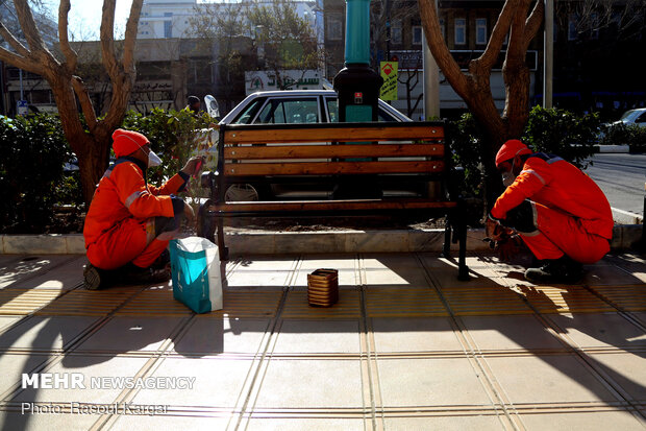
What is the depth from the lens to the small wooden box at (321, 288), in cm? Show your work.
Edges: (323, 268), (323, 307)
Physical size across the line of sight ≈ 27.9 cm
Size in the image = 307 - 268 = 39 px
Focal length ≈ 590 px
Depth = focal length * physical size / size in the image = 590 * 27.9 / 39 = 422.1 cm
